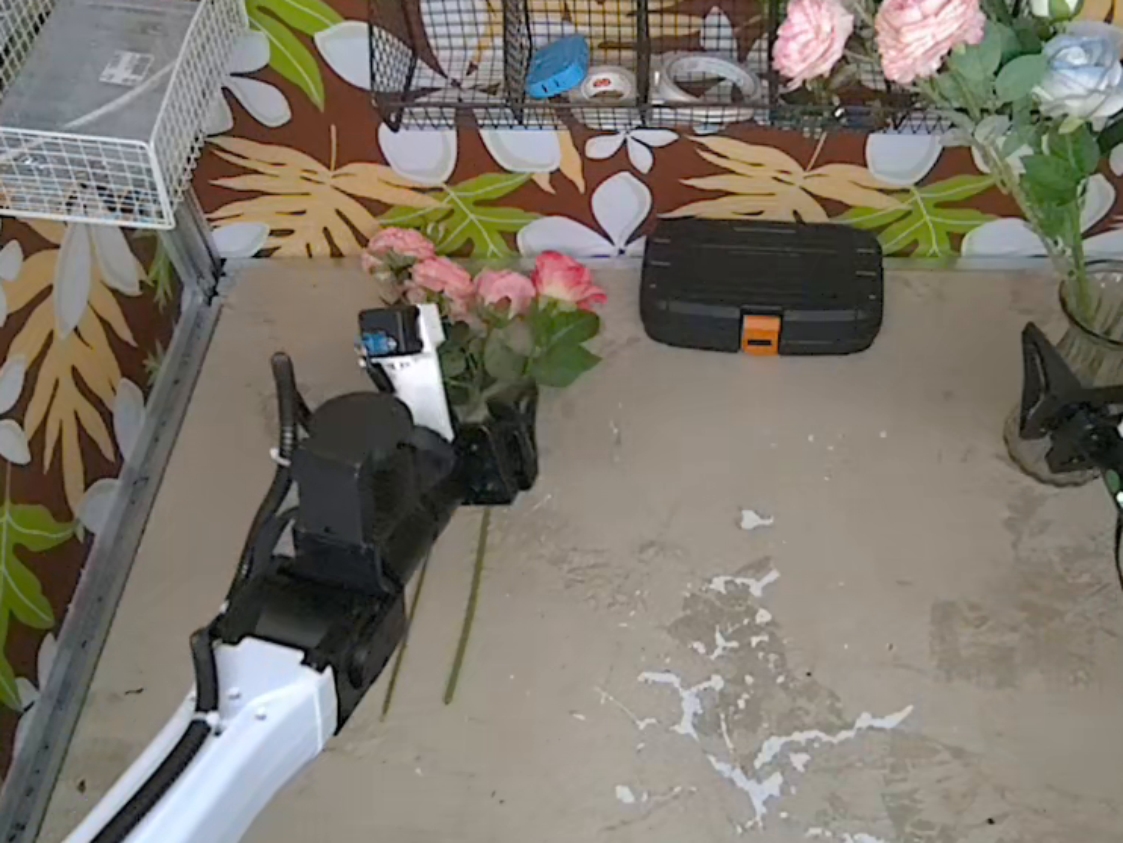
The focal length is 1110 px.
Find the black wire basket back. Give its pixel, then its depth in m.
(516, 8), 0.986 m
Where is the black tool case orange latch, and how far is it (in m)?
(716, 286), 1.146 m
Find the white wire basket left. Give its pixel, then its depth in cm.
(82, 74), 87.1 cm
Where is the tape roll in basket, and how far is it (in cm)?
(710, 74), 100.2 cm
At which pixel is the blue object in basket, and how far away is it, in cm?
(556, 68), 97.1 cm
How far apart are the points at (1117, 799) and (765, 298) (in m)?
0.54
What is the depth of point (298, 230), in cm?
124.5
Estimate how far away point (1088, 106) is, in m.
0.80
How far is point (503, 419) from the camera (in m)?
0.73
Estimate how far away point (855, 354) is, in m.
1.15
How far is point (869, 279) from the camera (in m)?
1.15
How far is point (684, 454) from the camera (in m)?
1.08
